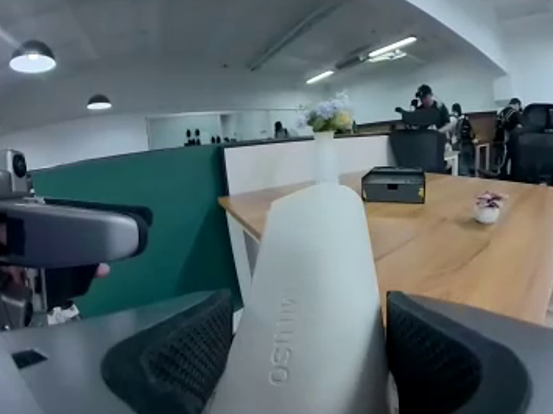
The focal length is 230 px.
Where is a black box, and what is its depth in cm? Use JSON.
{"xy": [404, 185], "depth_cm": 69.4}
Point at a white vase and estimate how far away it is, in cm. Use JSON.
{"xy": [327, 171], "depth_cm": 83.0}
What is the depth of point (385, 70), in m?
5.41
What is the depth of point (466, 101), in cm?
421.7
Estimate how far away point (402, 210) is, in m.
0.63
